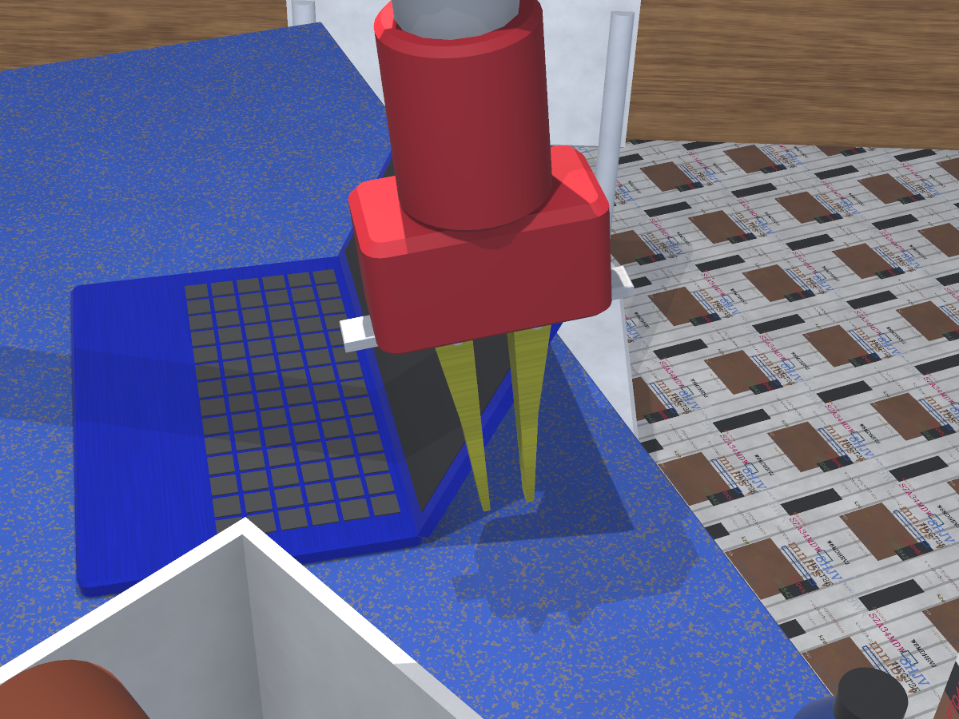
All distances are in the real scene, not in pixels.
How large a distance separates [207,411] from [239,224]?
24.6cm

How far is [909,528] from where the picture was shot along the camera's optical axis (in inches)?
83.55

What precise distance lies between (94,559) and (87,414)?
13.2 cm

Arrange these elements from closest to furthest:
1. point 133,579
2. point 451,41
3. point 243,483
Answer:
point 451,41 < point 133,579 < point 243,483

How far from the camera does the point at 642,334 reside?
8.156 ft

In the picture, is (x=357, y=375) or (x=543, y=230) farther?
(x=357, y=375)

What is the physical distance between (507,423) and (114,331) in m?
0.288

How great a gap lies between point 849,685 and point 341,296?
0.524 metres

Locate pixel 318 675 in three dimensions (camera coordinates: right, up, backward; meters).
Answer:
(-0.072, -0.142, -0.616)

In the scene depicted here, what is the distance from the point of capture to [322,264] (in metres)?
1.045

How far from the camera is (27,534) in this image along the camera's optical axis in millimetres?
835

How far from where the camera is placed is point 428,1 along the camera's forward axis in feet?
1.558

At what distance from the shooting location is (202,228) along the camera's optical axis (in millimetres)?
1099

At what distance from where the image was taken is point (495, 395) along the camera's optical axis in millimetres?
783

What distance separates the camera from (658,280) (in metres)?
2.618

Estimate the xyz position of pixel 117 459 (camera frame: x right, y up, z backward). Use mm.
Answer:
(-230, -64, -871)

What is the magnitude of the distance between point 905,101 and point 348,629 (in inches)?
105.18

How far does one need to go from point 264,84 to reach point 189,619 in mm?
782

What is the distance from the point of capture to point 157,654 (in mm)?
605

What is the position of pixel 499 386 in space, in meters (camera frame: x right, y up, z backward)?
(0.012, -0.015, -0.781)

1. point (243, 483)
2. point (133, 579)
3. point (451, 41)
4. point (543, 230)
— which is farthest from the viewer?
point (243, 483)

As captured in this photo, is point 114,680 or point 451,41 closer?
point 451,41
